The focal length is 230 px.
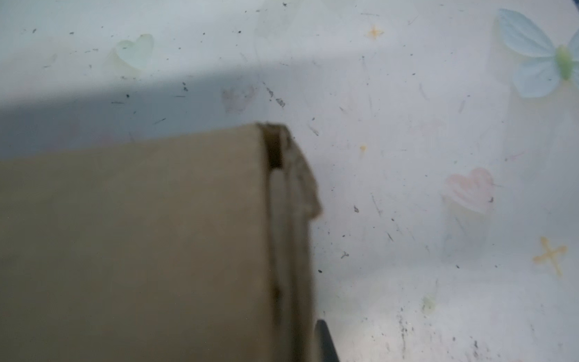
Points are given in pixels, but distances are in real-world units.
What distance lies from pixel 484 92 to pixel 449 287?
151mm

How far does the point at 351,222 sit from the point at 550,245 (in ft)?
0.471

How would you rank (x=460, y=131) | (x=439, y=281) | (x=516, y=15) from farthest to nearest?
(x=516, y=15) > (x=460, y=131) > (x=439, y=281)

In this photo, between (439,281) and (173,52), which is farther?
(173,52)

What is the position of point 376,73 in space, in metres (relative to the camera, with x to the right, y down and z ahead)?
(0.075, -0.084, 0.200)

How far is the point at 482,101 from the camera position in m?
0.186

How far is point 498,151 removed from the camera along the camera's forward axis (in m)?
0.173

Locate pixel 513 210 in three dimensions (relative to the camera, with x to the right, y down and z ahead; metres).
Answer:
(0.167, 0.021, 0.160)

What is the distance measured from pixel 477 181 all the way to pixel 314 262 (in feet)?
0.448

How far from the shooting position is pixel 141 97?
0.695 feet

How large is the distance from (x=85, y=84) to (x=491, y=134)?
1.104 feet

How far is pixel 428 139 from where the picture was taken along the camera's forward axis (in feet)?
0.592

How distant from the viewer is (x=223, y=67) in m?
0.213

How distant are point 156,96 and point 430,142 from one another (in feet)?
0.742

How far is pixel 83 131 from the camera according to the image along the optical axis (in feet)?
0.682

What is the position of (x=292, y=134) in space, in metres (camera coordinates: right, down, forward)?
(0.004, -0.034, 0.191)

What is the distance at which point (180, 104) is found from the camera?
0.207 meters

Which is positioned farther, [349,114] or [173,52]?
[173,52]

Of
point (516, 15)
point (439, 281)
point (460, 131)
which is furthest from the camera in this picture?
point (516, 15)

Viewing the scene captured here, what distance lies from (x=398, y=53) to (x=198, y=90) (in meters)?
0.173

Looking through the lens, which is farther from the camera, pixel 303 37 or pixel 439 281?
pixel 303 37

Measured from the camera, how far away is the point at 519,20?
0.667ft

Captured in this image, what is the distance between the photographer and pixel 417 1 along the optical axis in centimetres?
21.7
